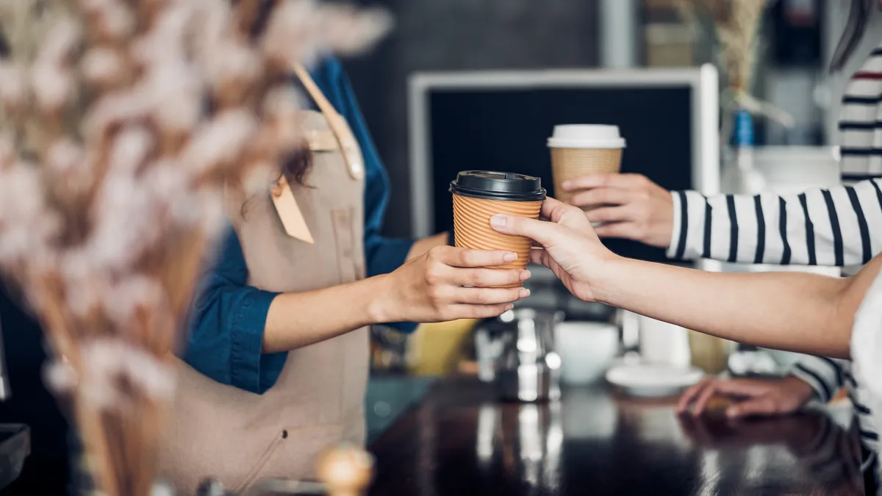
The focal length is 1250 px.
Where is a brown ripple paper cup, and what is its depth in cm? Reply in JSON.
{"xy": [491, 203], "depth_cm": 115.5}
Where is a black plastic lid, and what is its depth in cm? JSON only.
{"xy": [497, 185], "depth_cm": 115.6}
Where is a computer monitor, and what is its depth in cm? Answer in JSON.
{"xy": [547, 102], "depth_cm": 199.3}
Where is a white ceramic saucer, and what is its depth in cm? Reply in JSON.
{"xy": [653, 380], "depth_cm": 170.1}
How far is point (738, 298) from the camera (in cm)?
120.3
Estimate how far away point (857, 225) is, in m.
1.46
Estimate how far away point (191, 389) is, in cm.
139.5
